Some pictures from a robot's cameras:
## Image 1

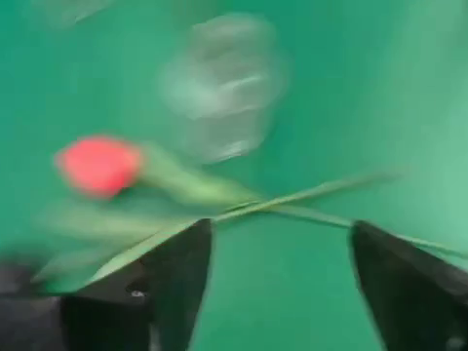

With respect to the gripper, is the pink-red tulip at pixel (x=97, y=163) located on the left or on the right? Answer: left
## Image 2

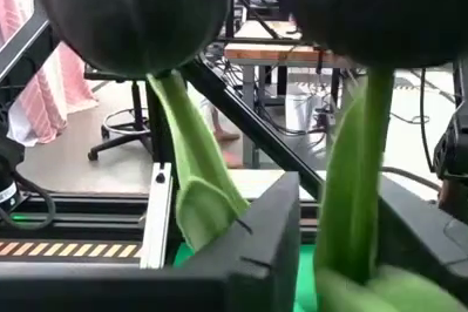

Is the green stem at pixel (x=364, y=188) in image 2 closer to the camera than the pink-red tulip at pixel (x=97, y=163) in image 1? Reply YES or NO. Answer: YES
